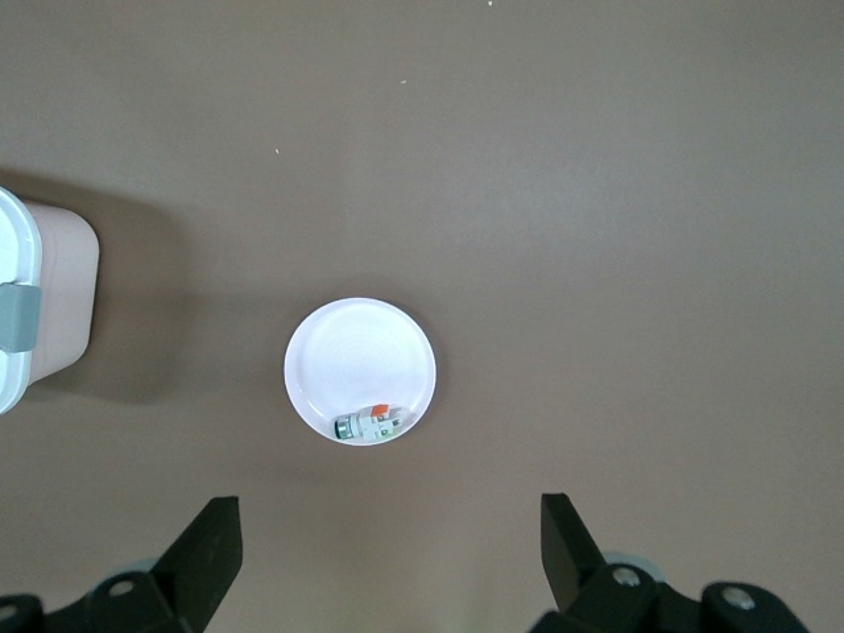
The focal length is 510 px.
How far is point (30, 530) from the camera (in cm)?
67.9
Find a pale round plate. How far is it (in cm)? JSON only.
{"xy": [359, 355], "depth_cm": 62.9}
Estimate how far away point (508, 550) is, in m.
0.67
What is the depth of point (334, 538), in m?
0.67
